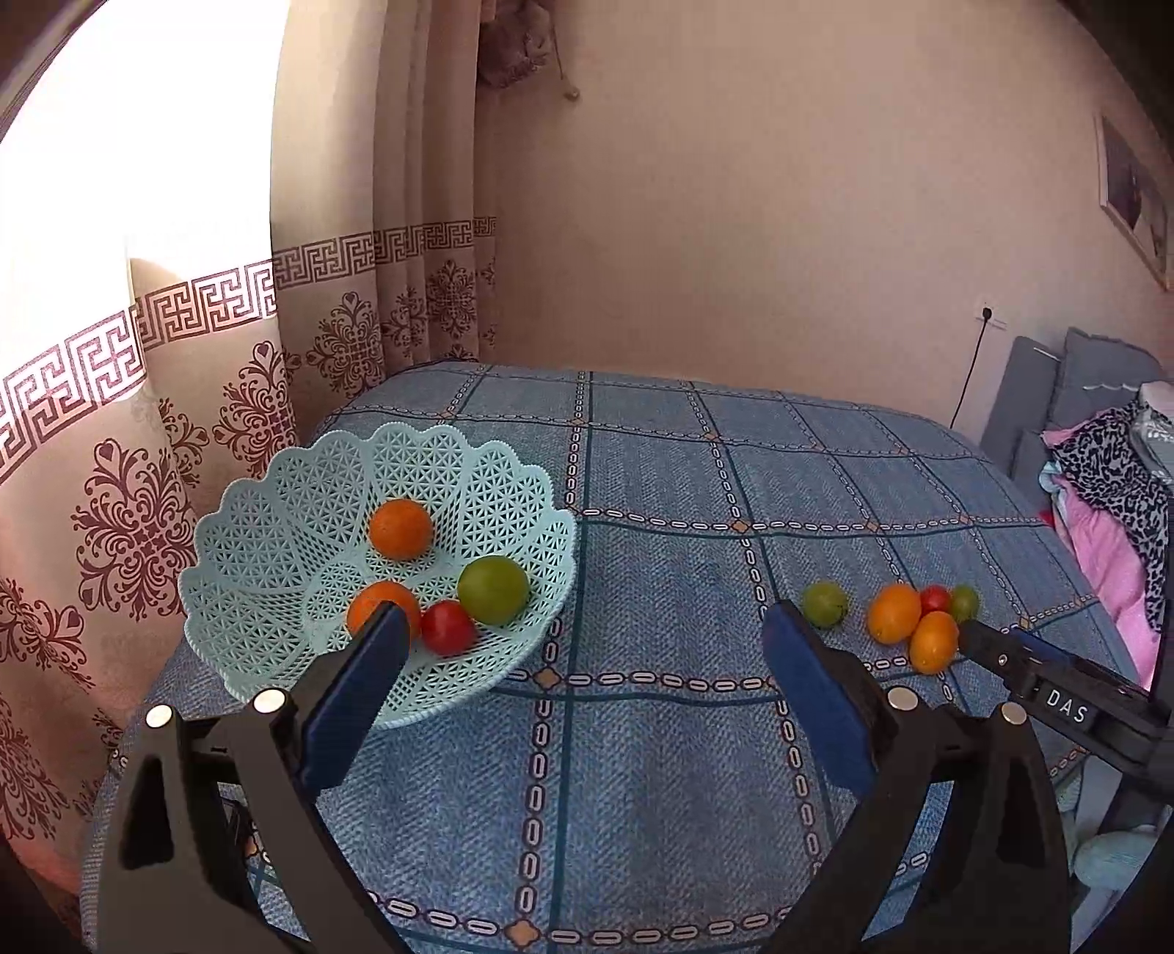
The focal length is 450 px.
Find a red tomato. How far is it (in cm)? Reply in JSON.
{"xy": [448, 626], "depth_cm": 20.2}
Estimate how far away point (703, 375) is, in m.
1.156
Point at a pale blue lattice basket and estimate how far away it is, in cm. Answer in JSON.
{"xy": [294, 514], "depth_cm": 24.8}
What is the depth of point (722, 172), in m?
0.863
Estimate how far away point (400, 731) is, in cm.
17.2
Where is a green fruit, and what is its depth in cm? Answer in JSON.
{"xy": [494, 589], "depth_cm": 20.1}
